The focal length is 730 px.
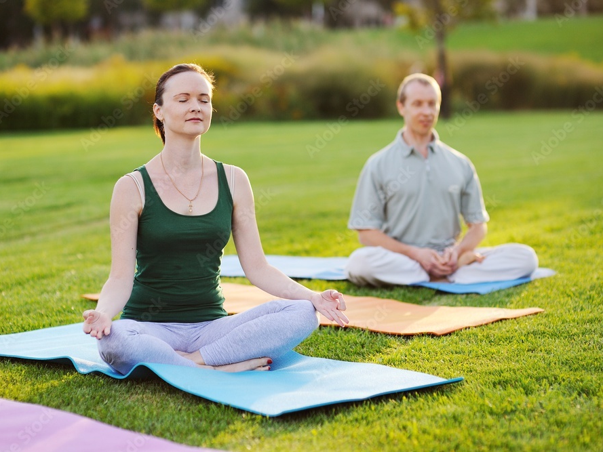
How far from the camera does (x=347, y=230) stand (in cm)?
819

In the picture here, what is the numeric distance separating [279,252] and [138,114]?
17.4 m

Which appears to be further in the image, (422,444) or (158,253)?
(158,253)

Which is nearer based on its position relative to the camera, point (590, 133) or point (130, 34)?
point (590, 133)

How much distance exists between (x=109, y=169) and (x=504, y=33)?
1497 inches

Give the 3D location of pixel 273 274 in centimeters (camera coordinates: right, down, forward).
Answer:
(-15, 25, 383)

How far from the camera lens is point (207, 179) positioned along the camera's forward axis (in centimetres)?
383

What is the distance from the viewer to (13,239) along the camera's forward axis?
7893 mm

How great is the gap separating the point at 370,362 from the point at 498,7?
57701 mm

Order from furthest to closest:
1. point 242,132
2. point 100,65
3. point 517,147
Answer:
point 100,65 → point 242,132 → point 517,147

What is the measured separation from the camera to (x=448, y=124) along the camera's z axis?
23770mm

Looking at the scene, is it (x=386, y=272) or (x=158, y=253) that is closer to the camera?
(x=158, y=253)

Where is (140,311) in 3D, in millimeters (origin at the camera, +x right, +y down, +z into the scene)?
(-813, 432, 3700)

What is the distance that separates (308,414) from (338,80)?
23590 mm

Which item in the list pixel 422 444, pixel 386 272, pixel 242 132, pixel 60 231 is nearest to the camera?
pixel 422 444

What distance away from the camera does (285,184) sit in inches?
460

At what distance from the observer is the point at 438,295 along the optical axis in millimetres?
5364

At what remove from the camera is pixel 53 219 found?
8909 millimetres

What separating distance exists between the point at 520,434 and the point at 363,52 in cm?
2725

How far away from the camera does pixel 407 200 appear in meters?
5.77

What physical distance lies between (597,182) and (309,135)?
10.1 metres

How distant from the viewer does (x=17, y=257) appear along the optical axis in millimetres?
6872

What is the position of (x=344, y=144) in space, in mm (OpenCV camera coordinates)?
(1028, -1929, 17348)
